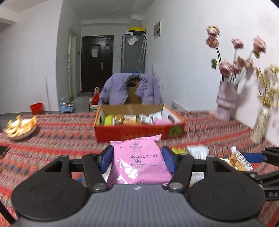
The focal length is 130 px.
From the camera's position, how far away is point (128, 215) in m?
0.040

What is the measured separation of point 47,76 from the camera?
2174 mm

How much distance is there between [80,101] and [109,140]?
3.460m

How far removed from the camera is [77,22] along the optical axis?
2992mm

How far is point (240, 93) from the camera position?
0.653 m

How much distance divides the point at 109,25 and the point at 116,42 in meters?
0.724

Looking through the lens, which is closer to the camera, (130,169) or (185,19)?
(130,169)

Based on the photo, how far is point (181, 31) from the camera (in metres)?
1.288

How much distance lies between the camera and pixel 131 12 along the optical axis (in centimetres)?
283.9

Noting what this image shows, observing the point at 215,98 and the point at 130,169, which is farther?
the point at 215,98

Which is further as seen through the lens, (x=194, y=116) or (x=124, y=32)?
(x=124, y=32)

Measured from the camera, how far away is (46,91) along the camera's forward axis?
7.507 ft

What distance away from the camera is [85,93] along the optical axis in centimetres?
446.5

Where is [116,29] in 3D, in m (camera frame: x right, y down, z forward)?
(-0.811, -3.127, 3.921)

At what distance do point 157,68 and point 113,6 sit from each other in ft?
7.634

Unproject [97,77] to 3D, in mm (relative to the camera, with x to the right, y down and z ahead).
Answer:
(-1514, -1452, 4519)

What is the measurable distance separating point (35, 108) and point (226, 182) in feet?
10.073
